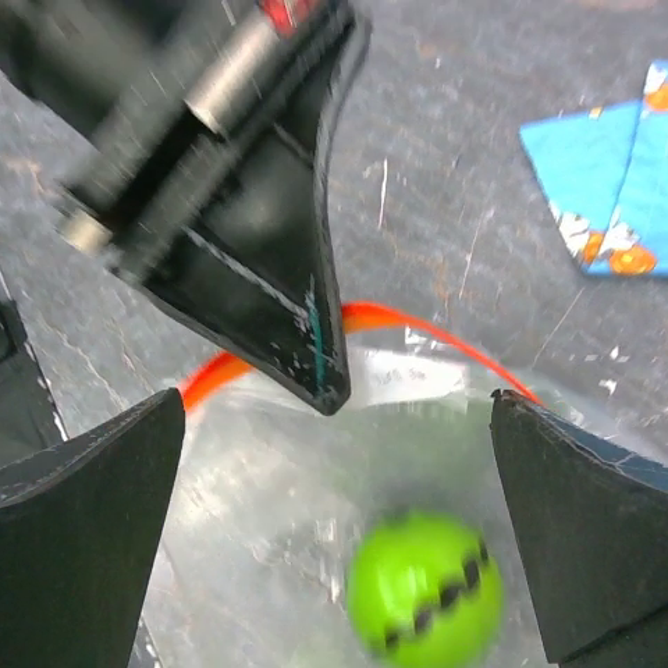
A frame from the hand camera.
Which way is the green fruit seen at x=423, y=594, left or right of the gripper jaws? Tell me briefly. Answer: Confirmed: right.
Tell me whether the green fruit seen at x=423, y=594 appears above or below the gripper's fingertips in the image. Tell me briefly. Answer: In the image, the green fruit seen at x=423, y=594 is below the gripper's fingertips.
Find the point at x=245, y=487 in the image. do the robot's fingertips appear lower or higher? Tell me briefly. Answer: The robot's fingertips are higher in the image.
